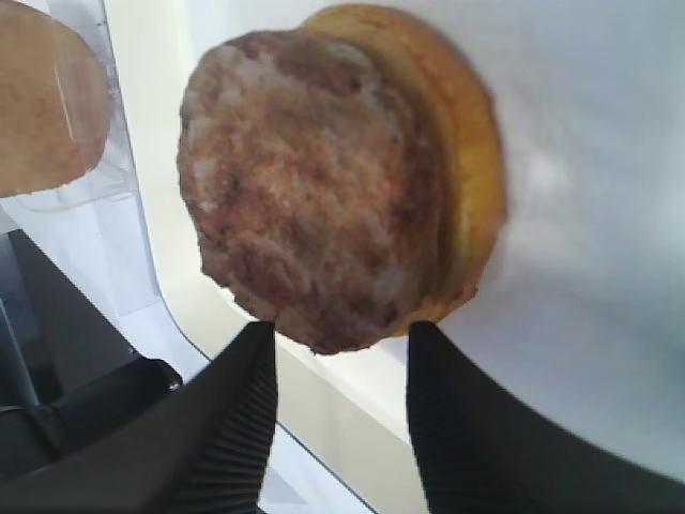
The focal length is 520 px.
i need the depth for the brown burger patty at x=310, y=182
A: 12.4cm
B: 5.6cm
A: 12.4cm
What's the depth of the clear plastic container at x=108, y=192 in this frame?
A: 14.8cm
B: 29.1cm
B: 29.1cm
